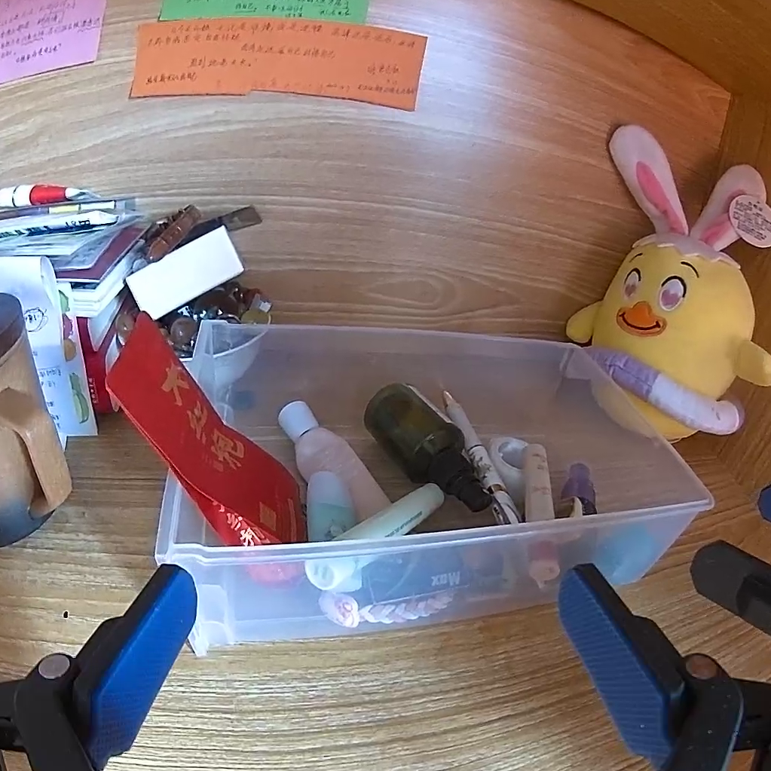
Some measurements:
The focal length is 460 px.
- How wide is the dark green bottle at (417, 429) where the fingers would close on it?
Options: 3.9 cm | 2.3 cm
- 3.9 cm
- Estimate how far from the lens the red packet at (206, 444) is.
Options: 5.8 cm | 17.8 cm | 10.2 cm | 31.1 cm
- 17.8 cm
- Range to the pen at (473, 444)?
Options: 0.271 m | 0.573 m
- 0.271 m
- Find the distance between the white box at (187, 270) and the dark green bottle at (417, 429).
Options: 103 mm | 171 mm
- 171 mm
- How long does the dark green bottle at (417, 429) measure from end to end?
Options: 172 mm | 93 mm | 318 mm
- 93 mm
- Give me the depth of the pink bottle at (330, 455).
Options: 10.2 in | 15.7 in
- 10.2 in
